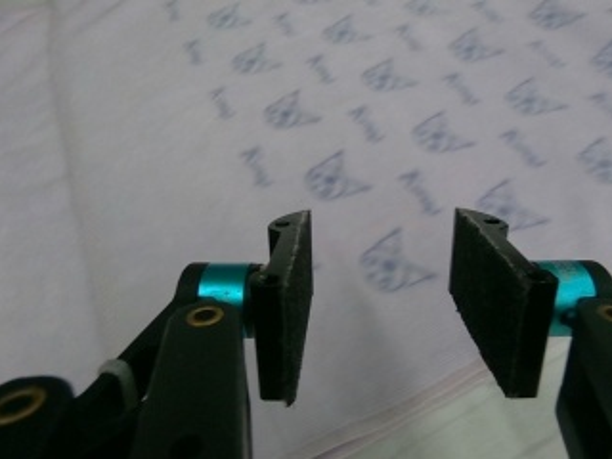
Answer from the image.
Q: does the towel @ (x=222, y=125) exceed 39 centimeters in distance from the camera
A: no
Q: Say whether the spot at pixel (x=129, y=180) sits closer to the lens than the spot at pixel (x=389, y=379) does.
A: no
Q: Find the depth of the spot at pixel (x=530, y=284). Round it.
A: approx. 7 centimeters
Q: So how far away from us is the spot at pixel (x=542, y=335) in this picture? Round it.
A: approx. 7 centimeters
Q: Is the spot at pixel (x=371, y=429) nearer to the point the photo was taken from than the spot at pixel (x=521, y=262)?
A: no
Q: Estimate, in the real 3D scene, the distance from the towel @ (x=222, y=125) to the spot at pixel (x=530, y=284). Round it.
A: approx. 19 centimeters
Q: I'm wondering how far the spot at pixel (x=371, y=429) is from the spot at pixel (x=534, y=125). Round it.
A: approx. 17 centimeters
